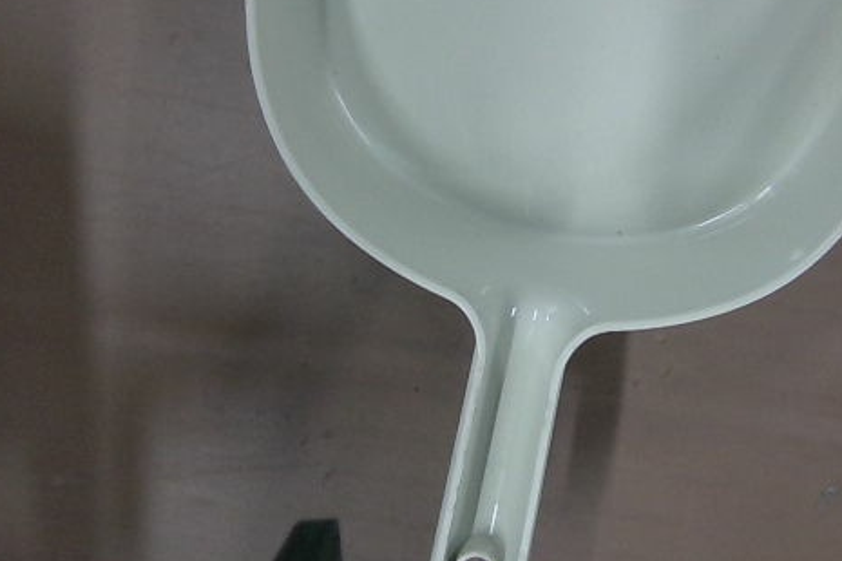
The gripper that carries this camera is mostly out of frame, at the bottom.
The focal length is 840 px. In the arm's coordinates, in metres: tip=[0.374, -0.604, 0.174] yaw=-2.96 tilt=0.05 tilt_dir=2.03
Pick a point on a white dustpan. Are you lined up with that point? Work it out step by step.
White dustpan: at (591, 62)
Going straight down, the gripper lands at: (566, 361)
Gap right in the picture ≈ 0.015 m
Gap up in the picture ≈ 0.096 m
Picture right, in the arm's axes = (cos(yaw), sin(yaw)) = (cos(-2.96), sin(-2.96)) = (-0.984, -0.181)
Picture up, in the arm's axes = (-sin(yaw), cos(yaw)) = (0.181, -0.984)
Move = gap right · picture right + gap up · picture up = 0.015 · (-0.984, -0.181) + 0.096 · (0.181, -0.984) = (0.003, -0.097) m
Goal = tip + move = (0.374, -0.604) + (0.003, -0.097) = (0.377, -0.701) m
Length of the move = √(0.003² + (-0.097)²) = 0.097 m
Lined up (within 0.02 m)? 0.097 ≥ 0.02, so no
